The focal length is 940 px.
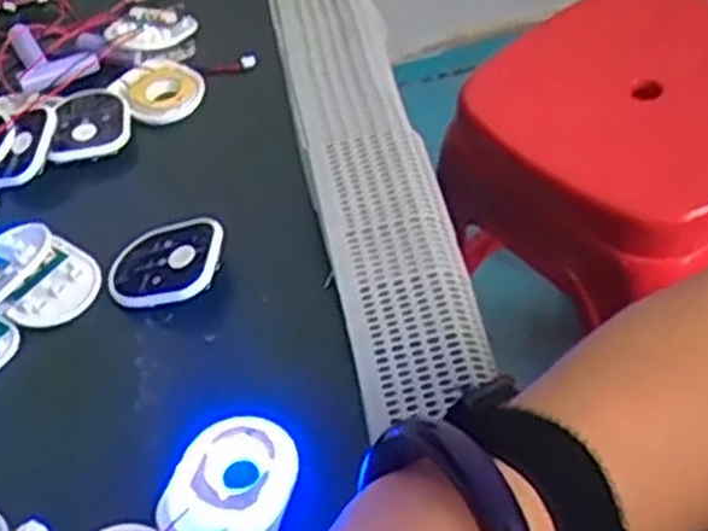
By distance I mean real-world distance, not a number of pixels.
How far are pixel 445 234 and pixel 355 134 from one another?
85 mm

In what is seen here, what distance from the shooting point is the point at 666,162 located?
2.931 ft

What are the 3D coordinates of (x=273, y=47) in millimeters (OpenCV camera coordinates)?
(-48, -130, 558)

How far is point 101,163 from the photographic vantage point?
515 millimetres

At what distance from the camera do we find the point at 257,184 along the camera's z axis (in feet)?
1.61

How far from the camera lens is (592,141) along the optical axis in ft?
3.15

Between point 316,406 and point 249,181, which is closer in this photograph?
point 316,406

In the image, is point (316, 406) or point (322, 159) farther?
point (322, 159)

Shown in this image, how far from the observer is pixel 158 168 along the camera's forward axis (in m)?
0.52

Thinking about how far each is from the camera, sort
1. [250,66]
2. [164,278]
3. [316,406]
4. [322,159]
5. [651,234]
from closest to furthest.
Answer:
1. [316,406]
2. [164,278]
3. [322,159]
4. [250,66]
5. [651,234]

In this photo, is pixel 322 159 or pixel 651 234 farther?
pixel 651 234

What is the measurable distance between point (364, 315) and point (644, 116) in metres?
0.53

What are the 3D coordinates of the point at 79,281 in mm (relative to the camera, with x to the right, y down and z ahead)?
(-134, 8, 450)

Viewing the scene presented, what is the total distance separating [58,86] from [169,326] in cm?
18.9

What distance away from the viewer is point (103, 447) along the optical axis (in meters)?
0.40

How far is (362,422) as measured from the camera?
386mm

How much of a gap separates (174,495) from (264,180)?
0.19 m

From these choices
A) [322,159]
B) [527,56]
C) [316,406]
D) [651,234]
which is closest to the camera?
[316,406]

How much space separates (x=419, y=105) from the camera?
1715 millimetres

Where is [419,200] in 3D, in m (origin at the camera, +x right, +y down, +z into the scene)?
(0.032, -0.032, 0.460)

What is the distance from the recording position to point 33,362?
0.43 metres

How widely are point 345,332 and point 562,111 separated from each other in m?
0.62

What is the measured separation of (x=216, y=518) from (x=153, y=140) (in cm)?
24.8
